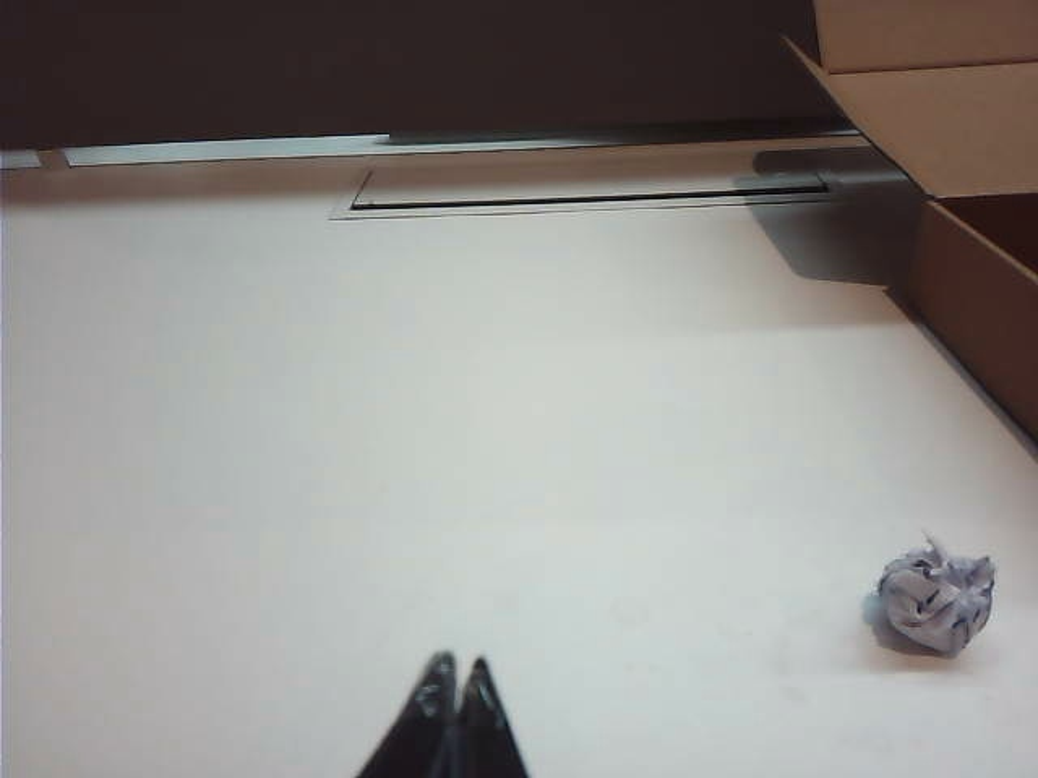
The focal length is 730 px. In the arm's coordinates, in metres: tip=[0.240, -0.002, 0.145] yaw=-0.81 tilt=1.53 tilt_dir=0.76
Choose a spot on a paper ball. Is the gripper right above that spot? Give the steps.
Paper ball: at (936, 600)
Going straight down, the gripper lands: below the picture
Offset right in the picture ≈ 0.128 m
Offset up in the picture ≈ 0.104 m
Picture right, in the arm's axes = (cos(yaw), sin(yaw)) = (cos(-0.81), sin(-0.81)) = (0.689, -0.724)
Picture up, in the arm's axes = (-sin(yaw), cos(yaw)) = (0.724, 0.689)
Move = offset right × picture right + offset up × picture up = 0.128 × (0.689, -0.724) + 0.104 × (0.724, 0.689) = (0.163, -0.021) m
Target = tip + move = (0.240, -0.002) + (0.163, -0.021) = (0.403, -0.023) m
Length of the move = √(0.163² + (-0.021)²) = 0.164 m
Lined up (within 0.02 m)? 0.164 ≥ 0.02, so no
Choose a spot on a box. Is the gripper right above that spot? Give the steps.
Box: at (973, 308)
Going straight down, the gripper lands: below the picture
Offset right in the picture ≈ 0.214 m
Offset up in the picture ≈ 0.267 m
Picture right, in the arm's axes = (cos(yaw), sin(yaw)) = (cos(-0.81), sin(-0.81)) = (0.689, -0.724)
Picture up, in the arm's axes = (-sin(yaw), cos(yaw)) = (0.724, 0.689)
Move = offset right × picture right + offset up × picture up = 0.214 × (0.689, -0.724) + 0.267 × (0.724, 0.689) = (0.341, 0.029) m
Target = tip + move = (0.240, -0.002) + (0.341, 0.029) = (0.581, 0.027) m
Length of the move = √(0.341² + 0.029²) = 0.342 m
Lined up (within 0.02 m)? 0.342 ≥ 0.02, so no
